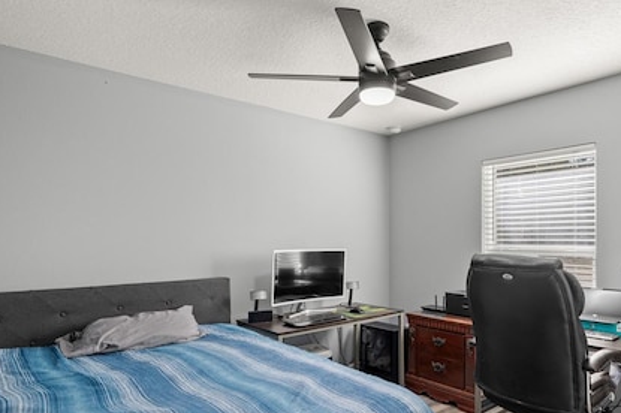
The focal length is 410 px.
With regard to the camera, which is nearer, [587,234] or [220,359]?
[220,359]

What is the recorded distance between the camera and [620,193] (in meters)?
2.80

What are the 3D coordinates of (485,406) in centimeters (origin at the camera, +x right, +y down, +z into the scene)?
(140, 160, 305)

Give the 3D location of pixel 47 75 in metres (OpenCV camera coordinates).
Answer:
(-1.69, -0.84, 2.96)

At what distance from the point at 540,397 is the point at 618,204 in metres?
1.74

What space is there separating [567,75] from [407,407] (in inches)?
107

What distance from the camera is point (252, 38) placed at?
260 centimetres

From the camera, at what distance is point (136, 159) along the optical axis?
324 cm

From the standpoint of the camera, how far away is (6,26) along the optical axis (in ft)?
8.54

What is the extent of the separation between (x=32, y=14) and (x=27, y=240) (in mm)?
1329

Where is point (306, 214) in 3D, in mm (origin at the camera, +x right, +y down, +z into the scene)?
(-21, 93, 4085)

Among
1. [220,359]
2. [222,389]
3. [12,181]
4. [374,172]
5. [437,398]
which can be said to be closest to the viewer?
[222,389]

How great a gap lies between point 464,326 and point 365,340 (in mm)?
1142

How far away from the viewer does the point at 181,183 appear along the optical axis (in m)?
3.42

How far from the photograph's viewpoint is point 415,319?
3587 millimetres

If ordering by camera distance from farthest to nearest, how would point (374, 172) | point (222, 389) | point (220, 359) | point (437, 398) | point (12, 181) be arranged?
point (374, 172), point (437, 398), point (12, 181), point (220, 359), point (222, 389)

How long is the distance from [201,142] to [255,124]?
0.54m

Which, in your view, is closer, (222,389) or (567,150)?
(222,389)

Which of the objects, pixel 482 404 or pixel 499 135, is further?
pixel 499 135

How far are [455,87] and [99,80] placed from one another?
8.59 feet

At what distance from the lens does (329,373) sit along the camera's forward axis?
6.19 feet

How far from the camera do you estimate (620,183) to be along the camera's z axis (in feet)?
9.21

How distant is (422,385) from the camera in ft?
11.3
